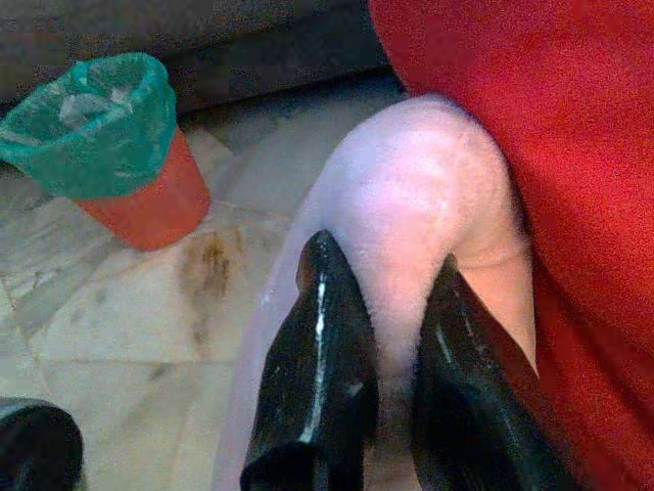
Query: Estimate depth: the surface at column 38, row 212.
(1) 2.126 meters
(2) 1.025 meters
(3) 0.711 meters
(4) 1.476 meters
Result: 2
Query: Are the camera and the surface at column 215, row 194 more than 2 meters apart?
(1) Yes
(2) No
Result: 2
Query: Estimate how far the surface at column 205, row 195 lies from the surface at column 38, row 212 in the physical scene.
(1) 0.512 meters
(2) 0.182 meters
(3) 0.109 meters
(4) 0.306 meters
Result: 1
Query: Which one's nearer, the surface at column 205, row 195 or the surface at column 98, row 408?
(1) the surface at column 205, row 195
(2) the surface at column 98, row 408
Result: 2
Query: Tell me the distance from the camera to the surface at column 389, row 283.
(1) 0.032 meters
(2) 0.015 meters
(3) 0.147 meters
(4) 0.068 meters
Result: 4
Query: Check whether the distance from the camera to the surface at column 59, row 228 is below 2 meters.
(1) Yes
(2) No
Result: 1
